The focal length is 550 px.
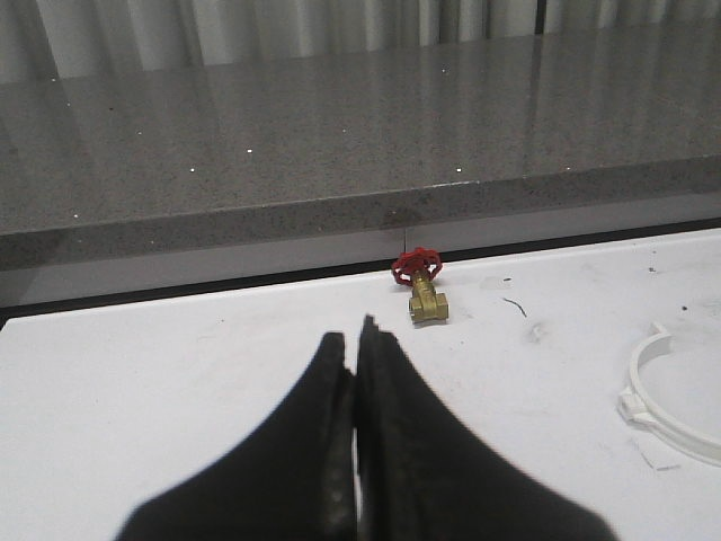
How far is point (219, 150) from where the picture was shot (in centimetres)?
68.7

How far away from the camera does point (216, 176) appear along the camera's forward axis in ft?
2.02

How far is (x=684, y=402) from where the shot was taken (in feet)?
1.39

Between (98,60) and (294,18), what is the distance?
1.245ft

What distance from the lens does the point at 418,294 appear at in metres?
0.53

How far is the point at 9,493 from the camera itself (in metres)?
0.40

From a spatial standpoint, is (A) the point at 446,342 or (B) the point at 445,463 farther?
(A) the point at 446,342

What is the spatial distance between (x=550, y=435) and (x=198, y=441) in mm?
263

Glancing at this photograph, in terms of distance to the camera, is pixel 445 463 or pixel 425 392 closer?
pixel 445 463

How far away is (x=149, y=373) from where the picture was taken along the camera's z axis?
19.35 inches

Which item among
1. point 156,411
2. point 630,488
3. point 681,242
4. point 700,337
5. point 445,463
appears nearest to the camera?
point 445,463

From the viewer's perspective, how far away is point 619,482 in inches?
14.64

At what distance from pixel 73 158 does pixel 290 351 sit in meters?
0.40

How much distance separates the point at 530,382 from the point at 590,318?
108 millimetres

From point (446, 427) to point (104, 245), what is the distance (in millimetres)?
542

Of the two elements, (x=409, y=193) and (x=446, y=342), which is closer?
(x=446, y=342)

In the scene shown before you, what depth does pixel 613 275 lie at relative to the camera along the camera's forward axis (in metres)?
0.57

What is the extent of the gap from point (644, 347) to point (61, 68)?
1054 mm

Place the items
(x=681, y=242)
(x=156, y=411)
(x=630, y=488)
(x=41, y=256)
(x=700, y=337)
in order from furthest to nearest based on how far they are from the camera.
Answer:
(x=681, y=242)
(x=41, y=256)
(x=700, y=337)
(x=156, y=411)
(x=630, y=488)

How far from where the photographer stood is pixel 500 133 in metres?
0.67

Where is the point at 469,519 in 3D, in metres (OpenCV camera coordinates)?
(0.012, 0.029, 0.060)

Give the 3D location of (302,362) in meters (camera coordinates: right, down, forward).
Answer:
(-0.052, 0.104, 0.491)

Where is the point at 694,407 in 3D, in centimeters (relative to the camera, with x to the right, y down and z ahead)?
(25.2, 12.2, 42.1)
